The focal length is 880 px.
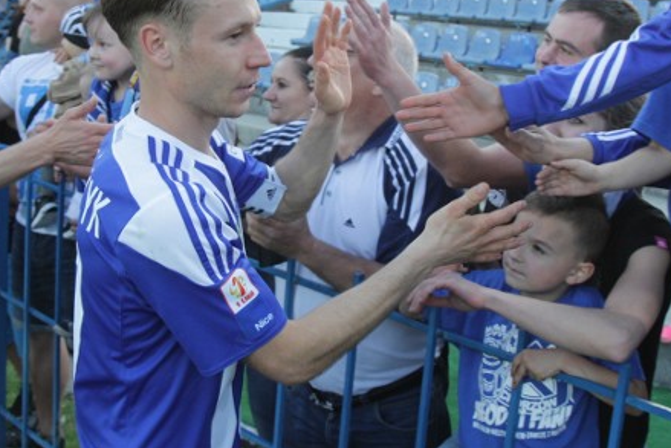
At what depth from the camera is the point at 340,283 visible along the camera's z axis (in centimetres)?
219

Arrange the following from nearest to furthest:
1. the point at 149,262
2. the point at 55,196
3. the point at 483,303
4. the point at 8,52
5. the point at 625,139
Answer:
the point at 149,262, the point at 483,303, the point at 625,139, the point at 55,196, the point at 8,52

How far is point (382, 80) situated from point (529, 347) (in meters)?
0.71

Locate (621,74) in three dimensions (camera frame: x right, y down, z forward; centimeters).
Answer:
(58, -30, 180)

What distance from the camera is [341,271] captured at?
2179mm

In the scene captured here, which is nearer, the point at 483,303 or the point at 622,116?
the point at 483,303

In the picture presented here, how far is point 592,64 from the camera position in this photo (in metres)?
1.82

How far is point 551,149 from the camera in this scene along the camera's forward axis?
206 centimetres

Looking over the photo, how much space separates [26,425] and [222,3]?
2.39 metres

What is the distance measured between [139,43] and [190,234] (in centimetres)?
41

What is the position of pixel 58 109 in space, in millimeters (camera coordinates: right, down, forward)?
(-987, -409, 3075)

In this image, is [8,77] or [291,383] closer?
[291,383]

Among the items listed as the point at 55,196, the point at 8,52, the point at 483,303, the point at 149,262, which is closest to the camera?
the point at 149,262

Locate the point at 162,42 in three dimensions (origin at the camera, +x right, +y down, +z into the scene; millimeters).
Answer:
(-320, -337, 1601)

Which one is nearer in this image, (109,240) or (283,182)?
(109,240)

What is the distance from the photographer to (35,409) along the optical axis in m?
3.77

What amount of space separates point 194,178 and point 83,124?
76cm

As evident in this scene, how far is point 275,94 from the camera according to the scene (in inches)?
115

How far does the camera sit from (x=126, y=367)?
63.9 inches

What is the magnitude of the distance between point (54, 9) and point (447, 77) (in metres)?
5.89

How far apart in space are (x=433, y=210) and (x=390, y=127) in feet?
0.85

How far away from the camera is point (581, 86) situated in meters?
1.82

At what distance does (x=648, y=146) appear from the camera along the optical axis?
2.17 metres
